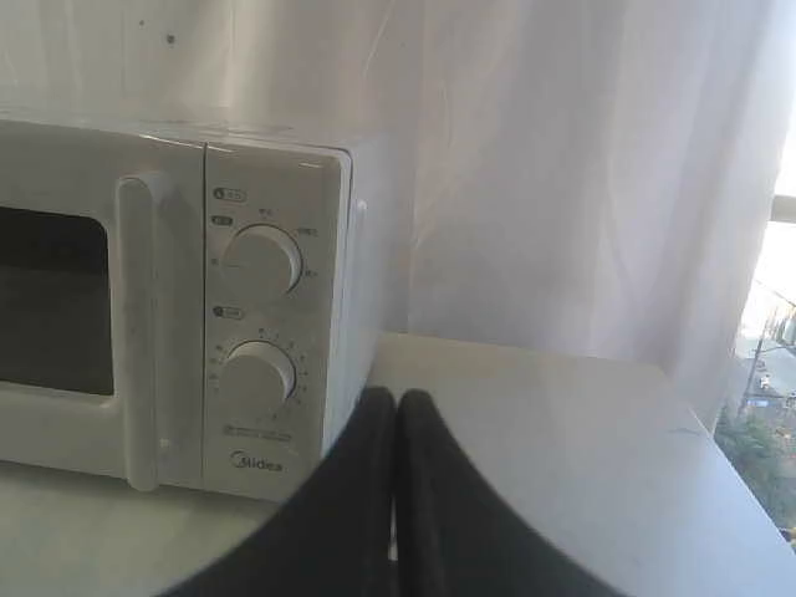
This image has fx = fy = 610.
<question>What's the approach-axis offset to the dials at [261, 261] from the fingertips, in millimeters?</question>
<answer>Approx. 230mm.</answer>
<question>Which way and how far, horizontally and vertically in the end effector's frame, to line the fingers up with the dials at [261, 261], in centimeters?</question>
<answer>You'd move 7.4cm to the left and 4.5cm down.</answer>
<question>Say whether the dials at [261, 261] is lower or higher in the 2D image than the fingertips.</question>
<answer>In the 2D image, the dials at [261, 261] appears higher than the fingertips.</answer>
